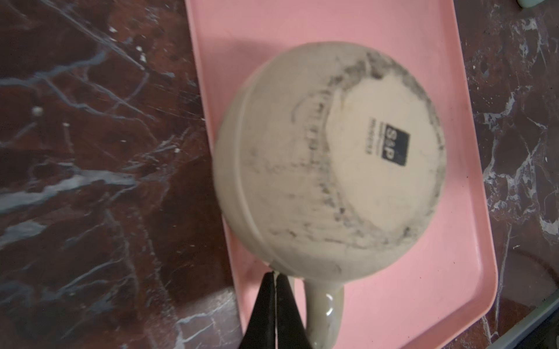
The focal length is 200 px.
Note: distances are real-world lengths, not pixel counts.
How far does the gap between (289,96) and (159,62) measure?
112 millimetres

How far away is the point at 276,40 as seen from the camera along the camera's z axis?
0.489 ft

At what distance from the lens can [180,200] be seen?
0.124 metres

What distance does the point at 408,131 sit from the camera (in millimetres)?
65

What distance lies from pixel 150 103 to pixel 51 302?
0.112 m

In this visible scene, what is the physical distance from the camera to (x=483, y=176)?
23.9cm

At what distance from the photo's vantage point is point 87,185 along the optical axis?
0.109m

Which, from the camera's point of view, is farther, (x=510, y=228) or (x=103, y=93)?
(x=510, y=228)

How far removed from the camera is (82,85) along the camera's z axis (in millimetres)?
110

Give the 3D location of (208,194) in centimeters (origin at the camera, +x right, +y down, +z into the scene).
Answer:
(-4.7, 1.3, 13.0)

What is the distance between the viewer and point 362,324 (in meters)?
0.162

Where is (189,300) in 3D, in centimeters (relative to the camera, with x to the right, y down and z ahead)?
(-5.6, 7.4, 12.3)

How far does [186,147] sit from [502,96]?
393 millimetres

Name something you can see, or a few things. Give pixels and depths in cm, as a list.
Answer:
- handle (325, 308): 7.8 cm

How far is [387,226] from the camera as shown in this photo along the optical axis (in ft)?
0.198

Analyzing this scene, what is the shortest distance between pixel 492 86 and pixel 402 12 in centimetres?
17.2

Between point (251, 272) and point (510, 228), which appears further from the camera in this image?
point (510, 228)

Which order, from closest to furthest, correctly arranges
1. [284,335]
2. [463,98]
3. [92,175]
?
1. [284,335]
2. [92,175]
3. [463,98]
